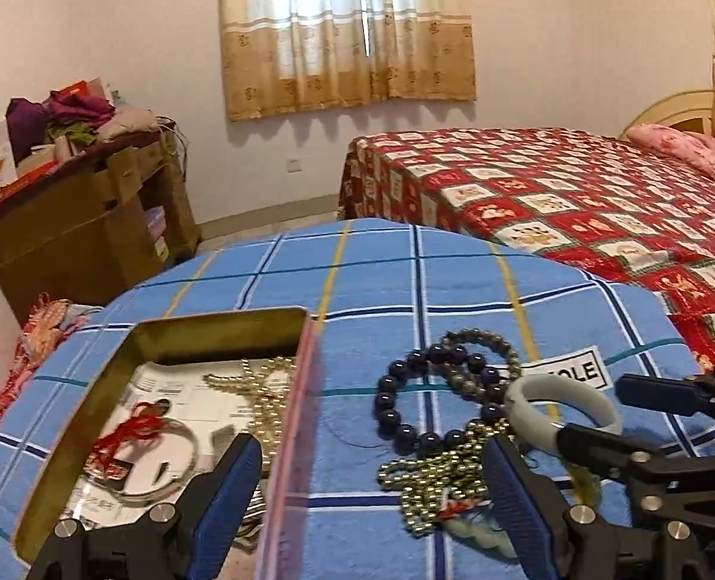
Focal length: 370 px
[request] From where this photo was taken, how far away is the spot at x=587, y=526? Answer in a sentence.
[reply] Measured from the camera, the spot at x=587, y=526 is 2.2 inches away.
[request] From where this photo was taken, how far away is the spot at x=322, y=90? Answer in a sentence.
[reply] Measured from the camera, the spot at x=322, y=90 is 73.4 inches away.
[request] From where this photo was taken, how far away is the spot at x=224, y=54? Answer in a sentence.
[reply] Measured from the camera, the spot at x=224, y=54 is 64.3 inches away.
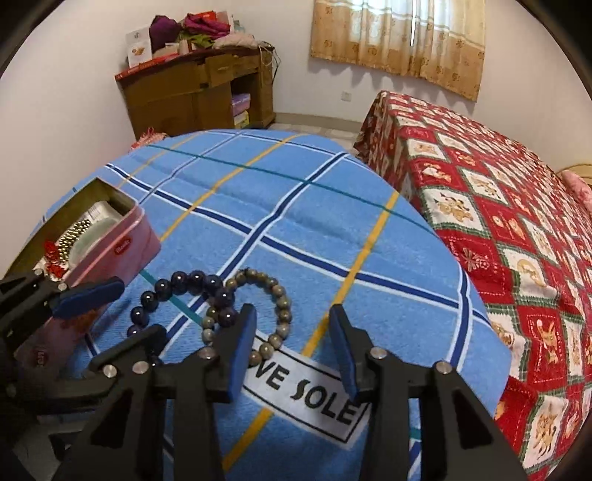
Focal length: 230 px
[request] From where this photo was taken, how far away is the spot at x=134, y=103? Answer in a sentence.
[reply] Measured from the camera, the spot at x=134, y=103 is 34.2 inches away.
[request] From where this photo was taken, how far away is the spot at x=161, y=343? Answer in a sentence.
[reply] Measured from the camera, the spot at x=161, y=343 is 4.5 inches away.
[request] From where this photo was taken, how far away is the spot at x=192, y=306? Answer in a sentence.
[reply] Measured from the camera, the spot at x=192, y=306 is 5.6 inches away.
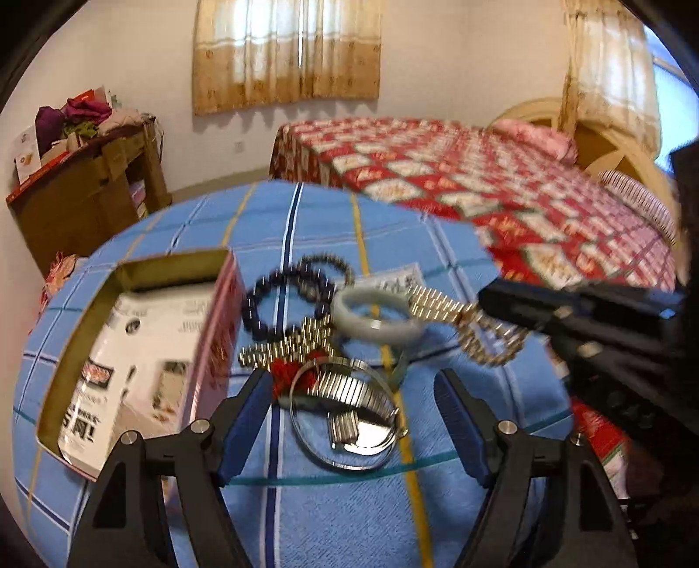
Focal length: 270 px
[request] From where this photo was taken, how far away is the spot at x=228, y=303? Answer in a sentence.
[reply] Measured from the camera, the spot at x=228, y=303 is 7.3 inches away.
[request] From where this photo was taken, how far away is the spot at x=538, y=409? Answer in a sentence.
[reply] Measured from the camera, the spot at x=538, y=409 is 5.6 inches away.
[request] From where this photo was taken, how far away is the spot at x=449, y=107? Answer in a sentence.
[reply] Measured from the camera, the spot at x=449, y=107 is 80.4 inches away.
